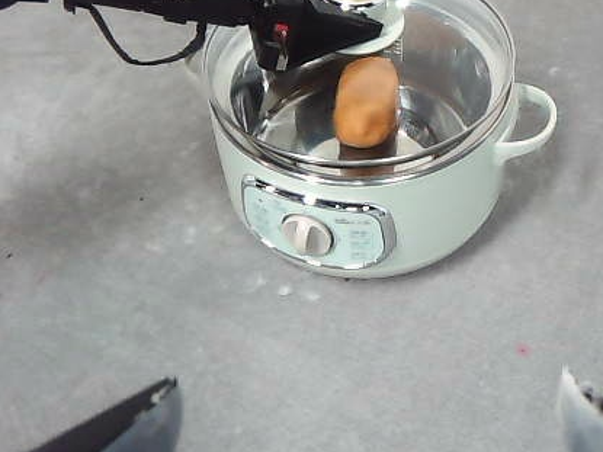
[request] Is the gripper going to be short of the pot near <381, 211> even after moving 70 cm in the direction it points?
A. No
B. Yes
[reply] A
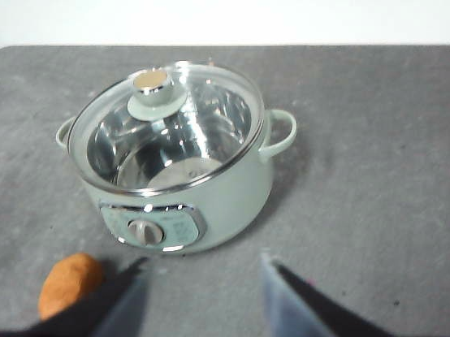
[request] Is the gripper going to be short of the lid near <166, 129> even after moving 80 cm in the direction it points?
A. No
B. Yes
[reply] A
